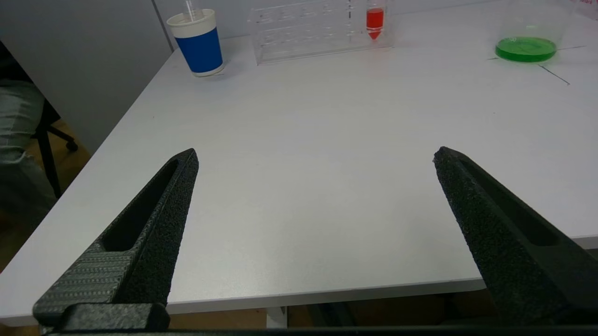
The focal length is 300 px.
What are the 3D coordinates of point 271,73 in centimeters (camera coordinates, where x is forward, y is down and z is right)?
(50.5, -15.4, -4.1)

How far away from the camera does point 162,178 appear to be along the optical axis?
0.327 feet

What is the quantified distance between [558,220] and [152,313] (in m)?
0.290

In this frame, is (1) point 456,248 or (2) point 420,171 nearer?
(1) point 456,248

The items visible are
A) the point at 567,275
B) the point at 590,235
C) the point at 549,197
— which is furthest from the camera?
the point at 549,197

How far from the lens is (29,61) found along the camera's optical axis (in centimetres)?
79.7

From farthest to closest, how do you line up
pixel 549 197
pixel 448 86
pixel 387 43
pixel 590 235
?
pixel 387 43 > pixel 448 86 > pixel 549 197 > pixel 590 235

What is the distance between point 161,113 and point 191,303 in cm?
31.8

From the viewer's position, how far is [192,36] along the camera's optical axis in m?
0.480

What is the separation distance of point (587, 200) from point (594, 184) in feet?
0.075

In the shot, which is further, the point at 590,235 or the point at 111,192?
the point at 111,192

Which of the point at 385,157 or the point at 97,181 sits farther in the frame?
the point at 97,181

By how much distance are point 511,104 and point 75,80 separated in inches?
39.75

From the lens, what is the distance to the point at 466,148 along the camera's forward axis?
0.305 meters

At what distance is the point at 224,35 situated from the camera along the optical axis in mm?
695

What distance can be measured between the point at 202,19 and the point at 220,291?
41.6cm

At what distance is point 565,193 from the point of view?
248 mm

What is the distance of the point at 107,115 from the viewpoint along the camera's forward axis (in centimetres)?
91.1

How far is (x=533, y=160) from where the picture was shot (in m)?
0.280

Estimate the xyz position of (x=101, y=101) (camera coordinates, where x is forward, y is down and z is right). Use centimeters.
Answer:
(87.6, -19.0, -57.1)

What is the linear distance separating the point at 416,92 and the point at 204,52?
34.3 centimetres

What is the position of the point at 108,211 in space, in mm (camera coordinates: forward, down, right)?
(311, 48, -195)

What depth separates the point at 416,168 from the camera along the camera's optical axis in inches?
11.59
